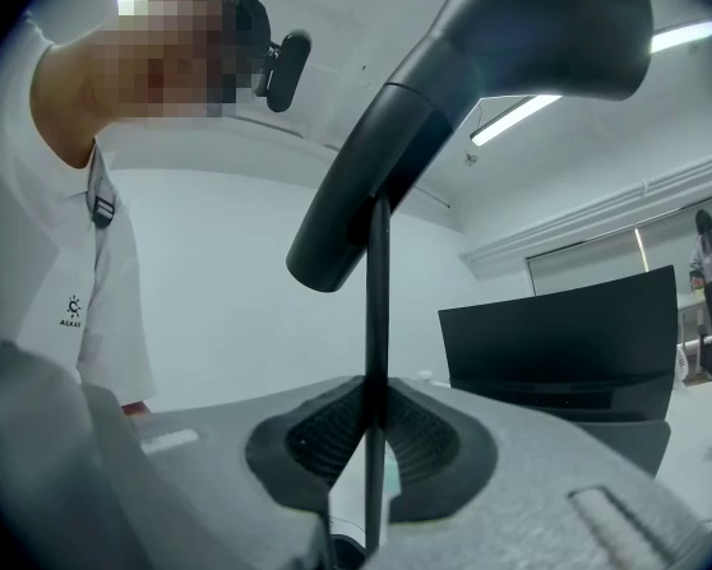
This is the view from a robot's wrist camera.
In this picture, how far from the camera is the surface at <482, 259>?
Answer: Roughly 2.747 m
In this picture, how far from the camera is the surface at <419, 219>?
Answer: Roughly 2.469 m
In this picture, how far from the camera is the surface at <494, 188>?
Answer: Roughly 2.508 m
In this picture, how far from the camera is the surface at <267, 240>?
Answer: Roughly 1.435 m
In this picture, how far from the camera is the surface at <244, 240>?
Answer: Roughly 1.350 m
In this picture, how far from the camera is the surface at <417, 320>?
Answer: Roughly 2.086 m
